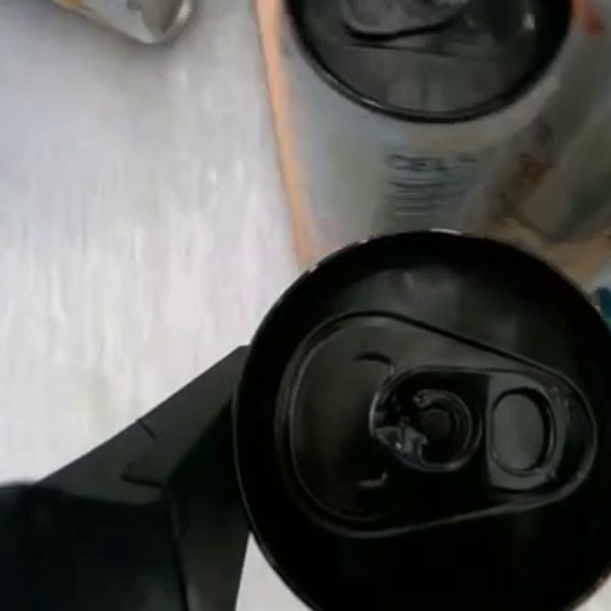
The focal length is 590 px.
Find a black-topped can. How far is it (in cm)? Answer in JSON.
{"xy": [426, 35], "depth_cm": 10.6}
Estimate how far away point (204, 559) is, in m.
0.073
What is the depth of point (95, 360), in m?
0.283
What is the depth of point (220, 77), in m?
0.326
